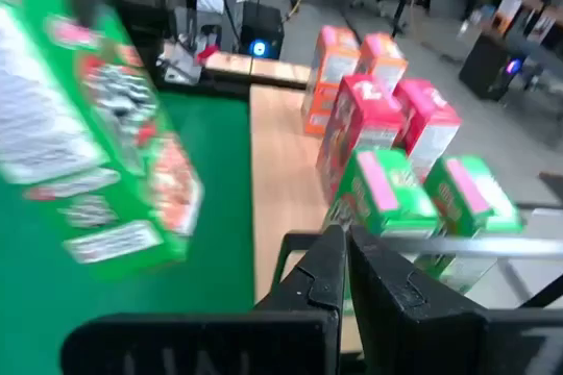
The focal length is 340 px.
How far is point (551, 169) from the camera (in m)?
2.44
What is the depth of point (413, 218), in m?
0.20
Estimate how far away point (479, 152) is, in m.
2.39
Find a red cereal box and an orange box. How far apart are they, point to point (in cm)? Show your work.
Red cereal box: pixel (432, 125), depth: about 31.5 cm
Orange box: pixel (337, 48), depth: about 38.1 cm
Offset across the image: about 13.0 cm
Depth offset = 38.1 - 31.5 = 6.6 cm
Straight-line distance = sqrt(offset across the image^2 + depth offset^2) = sqrt(13.0^2 + 6.6^2) = 14.6 cm
